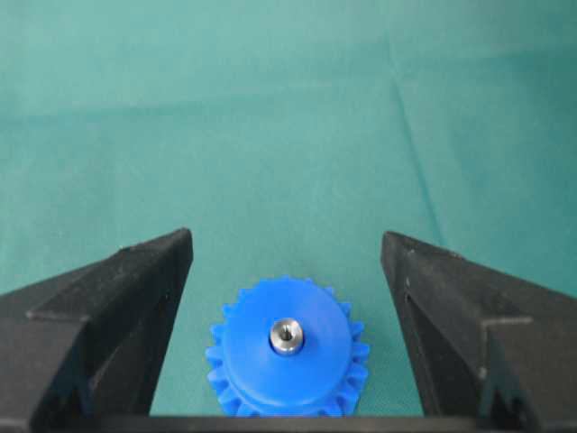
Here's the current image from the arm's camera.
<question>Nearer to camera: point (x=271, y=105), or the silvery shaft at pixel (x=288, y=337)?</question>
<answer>the silvery shaft at pixel (x=288, y=337)</answer>
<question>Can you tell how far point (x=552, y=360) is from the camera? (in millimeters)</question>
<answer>approx. 82 mm</answer>
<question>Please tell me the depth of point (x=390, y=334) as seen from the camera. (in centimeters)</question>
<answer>approx. 26.6 cm</answer>
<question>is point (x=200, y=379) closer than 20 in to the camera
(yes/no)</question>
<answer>yes</answer>
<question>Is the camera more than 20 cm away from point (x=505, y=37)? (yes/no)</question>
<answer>yes</answer>
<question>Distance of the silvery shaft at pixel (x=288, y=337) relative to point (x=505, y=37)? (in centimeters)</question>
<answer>approx. 24.3 cm</answer>
